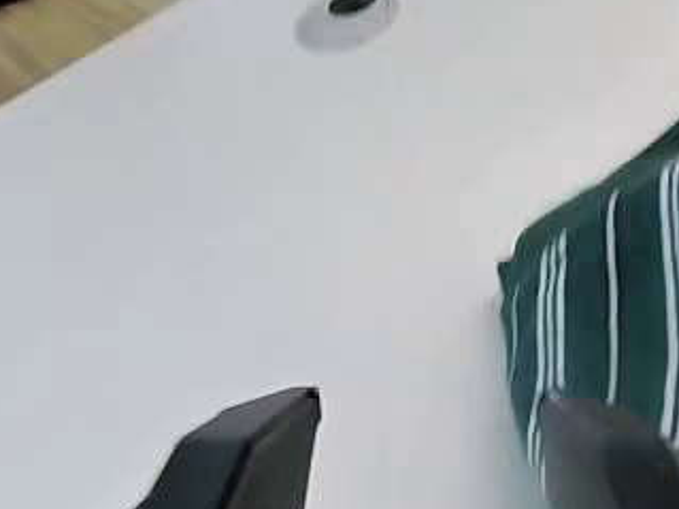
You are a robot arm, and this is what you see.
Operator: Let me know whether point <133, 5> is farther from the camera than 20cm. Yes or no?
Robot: Yes.
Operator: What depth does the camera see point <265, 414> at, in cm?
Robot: About 8.3cm.
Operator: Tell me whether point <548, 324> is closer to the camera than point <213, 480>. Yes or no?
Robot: No.
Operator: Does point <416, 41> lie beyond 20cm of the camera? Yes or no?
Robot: Yes.
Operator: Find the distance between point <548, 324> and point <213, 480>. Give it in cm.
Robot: About 12.0cm.
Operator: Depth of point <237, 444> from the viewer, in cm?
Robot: About 7.3cm.
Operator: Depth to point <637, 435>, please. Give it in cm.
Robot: About 7.1cm.
